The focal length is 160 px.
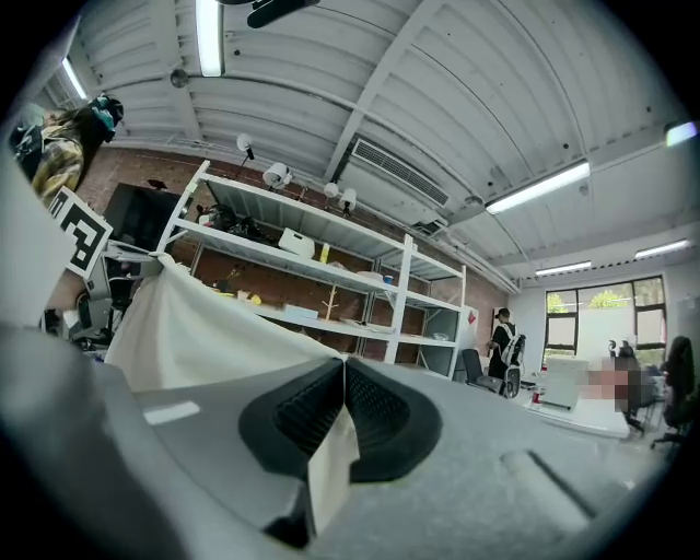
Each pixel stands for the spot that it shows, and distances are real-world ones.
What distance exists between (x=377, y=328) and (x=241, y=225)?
1.302 m

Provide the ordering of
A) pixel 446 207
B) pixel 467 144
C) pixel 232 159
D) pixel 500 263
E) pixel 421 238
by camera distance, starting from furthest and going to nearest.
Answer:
pixel 500 263 → pixel 421 238 → pixel 446 207 → pixel 232 159 → pixel 467 144

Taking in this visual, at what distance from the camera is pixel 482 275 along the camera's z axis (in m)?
3.092

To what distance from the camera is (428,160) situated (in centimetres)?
147.5

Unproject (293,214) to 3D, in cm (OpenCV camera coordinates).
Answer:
(-47.0, -54.2, 136.8)

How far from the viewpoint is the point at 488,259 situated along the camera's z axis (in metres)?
3.072

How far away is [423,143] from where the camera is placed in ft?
4.280

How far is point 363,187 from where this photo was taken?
1759 millimetres

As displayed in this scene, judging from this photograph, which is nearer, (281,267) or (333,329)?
(333,329)

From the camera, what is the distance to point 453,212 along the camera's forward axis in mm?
2143

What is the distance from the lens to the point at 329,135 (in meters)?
1.449

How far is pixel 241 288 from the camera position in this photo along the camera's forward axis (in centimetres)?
151.1

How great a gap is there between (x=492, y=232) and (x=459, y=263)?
834 mm

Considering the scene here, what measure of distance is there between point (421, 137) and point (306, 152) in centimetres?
132.0

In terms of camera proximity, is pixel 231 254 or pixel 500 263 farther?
pixel 500 263

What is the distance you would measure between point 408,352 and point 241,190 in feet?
8.560

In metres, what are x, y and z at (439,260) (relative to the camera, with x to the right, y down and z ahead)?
(1.566, -0.264, 2.586)
